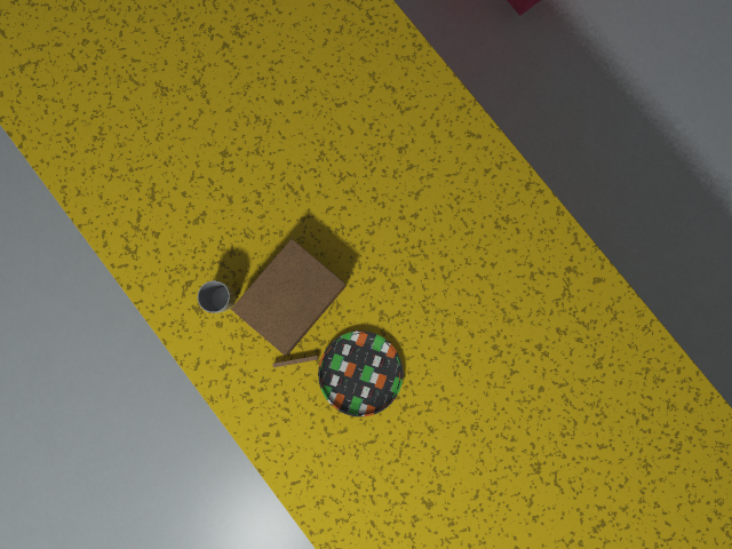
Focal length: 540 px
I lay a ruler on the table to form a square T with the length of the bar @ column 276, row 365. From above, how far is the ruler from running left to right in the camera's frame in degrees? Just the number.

79

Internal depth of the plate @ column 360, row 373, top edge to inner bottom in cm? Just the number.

1.4

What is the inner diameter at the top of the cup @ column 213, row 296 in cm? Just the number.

5.7

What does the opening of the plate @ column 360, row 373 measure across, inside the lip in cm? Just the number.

16.0

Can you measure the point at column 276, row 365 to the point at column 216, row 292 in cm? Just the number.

19.1

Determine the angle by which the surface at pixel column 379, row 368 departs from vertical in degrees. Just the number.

90

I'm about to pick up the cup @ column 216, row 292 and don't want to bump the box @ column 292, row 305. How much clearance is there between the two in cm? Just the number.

0.8

